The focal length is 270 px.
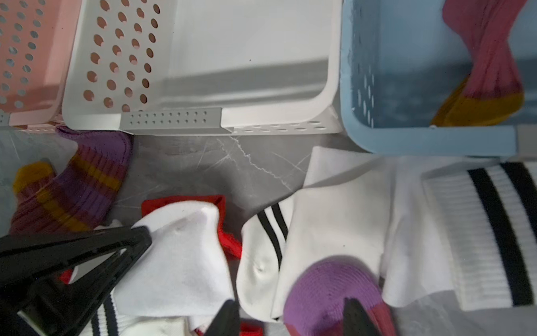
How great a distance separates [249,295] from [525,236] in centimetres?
18.0

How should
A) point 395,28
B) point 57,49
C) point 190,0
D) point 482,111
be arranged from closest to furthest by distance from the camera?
point 482,111, point 395,28, point 190,0, point 57,49

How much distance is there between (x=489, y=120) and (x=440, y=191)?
0.156ft

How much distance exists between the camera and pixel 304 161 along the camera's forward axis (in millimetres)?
217

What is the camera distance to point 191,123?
0.16 m

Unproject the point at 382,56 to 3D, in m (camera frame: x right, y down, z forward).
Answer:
(0.087, -0.080, 0.198)

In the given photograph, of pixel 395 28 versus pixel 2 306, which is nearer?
pixel 2 306

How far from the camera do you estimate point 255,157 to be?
234mm

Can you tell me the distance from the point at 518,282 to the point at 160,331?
0.838 ft

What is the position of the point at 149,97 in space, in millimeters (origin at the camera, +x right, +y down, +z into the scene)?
(-117, -66, 270)

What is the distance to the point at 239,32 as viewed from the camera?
0.25 meters

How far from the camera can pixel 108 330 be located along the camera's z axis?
0.819ft

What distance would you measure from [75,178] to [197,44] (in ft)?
0.64

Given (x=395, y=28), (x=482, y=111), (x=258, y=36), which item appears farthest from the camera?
(x=258, y=36)

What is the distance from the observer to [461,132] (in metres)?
0.10

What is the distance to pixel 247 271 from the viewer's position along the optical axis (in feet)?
0.69

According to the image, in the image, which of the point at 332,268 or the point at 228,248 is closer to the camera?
the point at 332,268

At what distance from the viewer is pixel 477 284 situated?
14.5cm

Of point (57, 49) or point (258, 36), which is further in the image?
point (57, 49)

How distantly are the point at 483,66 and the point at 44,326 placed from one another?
0.893 ft

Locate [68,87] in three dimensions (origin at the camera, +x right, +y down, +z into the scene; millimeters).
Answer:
(-152, -57, 210)

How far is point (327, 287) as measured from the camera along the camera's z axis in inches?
6.80

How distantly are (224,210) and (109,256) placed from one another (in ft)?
0.29
